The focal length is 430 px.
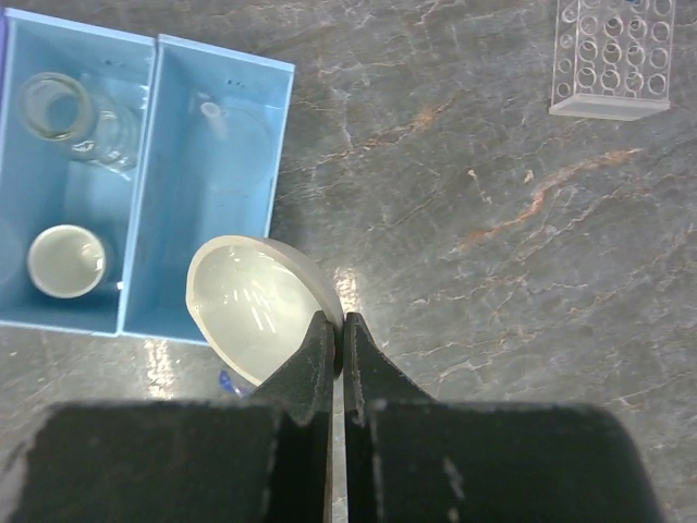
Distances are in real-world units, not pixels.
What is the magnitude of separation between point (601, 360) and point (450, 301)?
14.5 cm

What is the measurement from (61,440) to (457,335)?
1.082 ft

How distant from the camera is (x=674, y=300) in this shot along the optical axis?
363 millimetres

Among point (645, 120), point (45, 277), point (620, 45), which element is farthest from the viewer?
point (645, 120)

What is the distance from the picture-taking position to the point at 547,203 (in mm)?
343

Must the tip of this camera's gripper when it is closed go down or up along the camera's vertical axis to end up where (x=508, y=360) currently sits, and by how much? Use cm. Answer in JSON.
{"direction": "down", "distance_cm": 5.9}

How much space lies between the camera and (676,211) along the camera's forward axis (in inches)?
14.10

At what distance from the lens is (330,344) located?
112 millimetres

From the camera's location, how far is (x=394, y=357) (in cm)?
33.5

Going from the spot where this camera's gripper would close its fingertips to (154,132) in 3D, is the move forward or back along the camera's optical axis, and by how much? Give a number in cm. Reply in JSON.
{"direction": "forward", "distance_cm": 8.8}

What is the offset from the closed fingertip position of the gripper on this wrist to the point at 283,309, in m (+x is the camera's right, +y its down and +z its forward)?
(-0.021, -0.003, 0.007)

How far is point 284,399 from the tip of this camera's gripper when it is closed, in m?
0.07

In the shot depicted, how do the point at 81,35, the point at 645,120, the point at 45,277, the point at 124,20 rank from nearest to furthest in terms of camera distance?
the point at 81,35, the point at 45,277, the point at 124,20, the point at 645,120

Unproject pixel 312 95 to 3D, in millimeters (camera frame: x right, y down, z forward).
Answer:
(-26, -124, 315)

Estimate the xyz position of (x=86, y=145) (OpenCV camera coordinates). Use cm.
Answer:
(-14.3, -6.5, 23.3)

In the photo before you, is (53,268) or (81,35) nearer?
(81,35)

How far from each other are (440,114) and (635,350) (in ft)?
0.85

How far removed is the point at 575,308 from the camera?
1.154 feet

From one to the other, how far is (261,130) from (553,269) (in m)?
0.26

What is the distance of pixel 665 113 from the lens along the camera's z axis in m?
0.35

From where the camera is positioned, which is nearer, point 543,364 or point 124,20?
point 124,20

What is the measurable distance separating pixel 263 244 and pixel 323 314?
0.098 ft

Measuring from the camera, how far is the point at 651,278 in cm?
35.9

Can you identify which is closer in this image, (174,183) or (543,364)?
(174,183)

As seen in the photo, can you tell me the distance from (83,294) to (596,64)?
1.319 ft

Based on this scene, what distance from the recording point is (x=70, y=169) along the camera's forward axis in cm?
29.4

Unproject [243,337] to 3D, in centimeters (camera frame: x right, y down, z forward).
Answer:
(-3.9, 2.9, 16.3)
